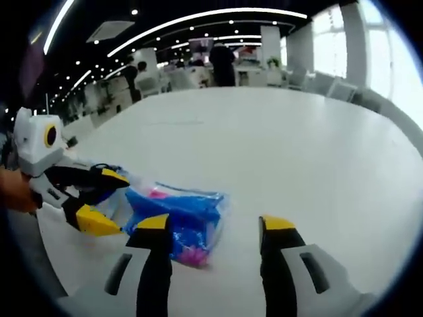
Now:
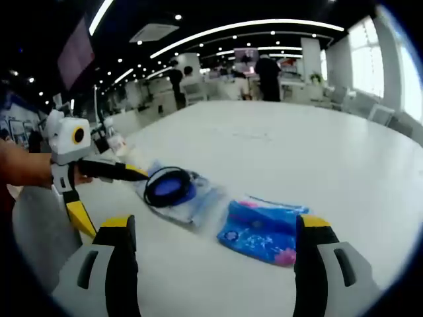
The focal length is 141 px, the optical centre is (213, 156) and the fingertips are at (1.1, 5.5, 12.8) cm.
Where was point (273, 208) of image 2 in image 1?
[183, 196]
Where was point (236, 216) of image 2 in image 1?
[139, 208]
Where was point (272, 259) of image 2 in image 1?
[176, 257]
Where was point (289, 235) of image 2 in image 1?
[194, 229]
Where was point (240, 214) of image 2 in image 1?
[142, 205]
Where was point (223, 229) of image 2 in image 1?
[128, 222]
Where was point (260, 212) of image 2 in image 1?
[161, 202]
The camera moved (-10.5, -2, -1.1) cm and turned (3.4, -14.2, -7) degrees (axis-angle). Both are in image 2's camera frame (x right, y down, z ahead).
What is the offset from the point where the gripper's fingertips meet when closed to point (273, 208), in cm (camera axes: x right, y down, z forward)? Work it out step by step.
Same point in image 1: (183, 196)
Lens distortion: too large to triangulate
Estimated depth ≈ 21.8 cm
Right of the camera ≈ 10.5 cm
Down from the camera ≈ 9.1 cm
Offset = (right, down, depth) − fingertips = (10.5, 9.1, 21.8) − (1.1, 5.5, 12.8) = (9.4, 3.6, 9.0) cm
Between the fingers? no
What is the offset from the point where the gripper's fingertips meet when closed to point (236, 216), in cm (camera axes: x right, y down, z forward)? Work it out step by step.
Same point in image 1: (139, 208)
Lens distortion: too large to triangulate
Estimated depth ≈ 19.2 cm
Right of the camera ≈ 3.3 cm
Down from the camera ≈ 8.9 cm
Offset = (right, down, depth) − fingertips = (3.3, 8.9, 19.2) − (1.1, 5.5, 12.8) = (2.2, 3.4, 6.4) cm
Between the fingers? no
